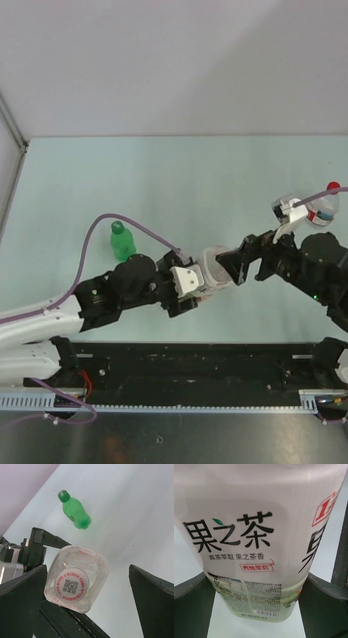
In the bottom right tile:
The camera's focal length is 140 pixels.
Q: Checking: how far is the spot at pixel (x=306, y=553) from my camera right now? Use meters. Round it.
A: 0.07 m.
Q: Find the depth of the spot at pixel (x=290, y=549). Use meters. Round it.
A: 0.07 m.
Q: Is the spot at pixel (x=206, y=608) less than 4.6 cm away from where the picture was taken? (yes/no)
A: No.
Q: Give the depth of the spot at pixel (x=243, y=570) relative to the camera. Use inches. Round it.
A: 3 in.
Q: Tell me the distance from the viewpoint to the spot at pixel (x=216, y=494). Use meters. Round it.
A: 0.05 m.
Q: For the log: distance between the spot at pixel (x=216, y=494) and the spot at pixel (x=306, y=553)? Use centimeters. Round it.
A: 5 cm.
